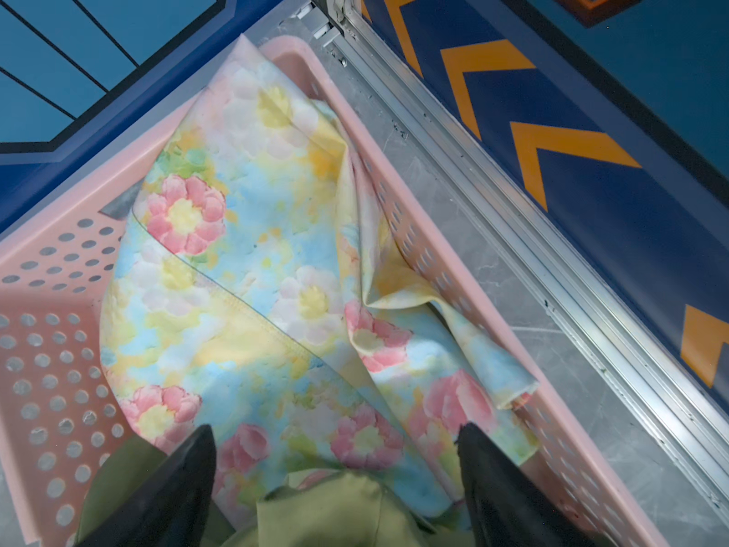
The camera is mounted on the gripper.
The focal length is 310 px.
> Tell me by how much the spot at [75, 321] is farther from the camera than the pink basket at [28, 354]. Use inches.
1.6 inches
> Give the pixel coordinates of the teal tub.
no teal tub in this image
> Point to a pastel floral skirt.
[250, 284]
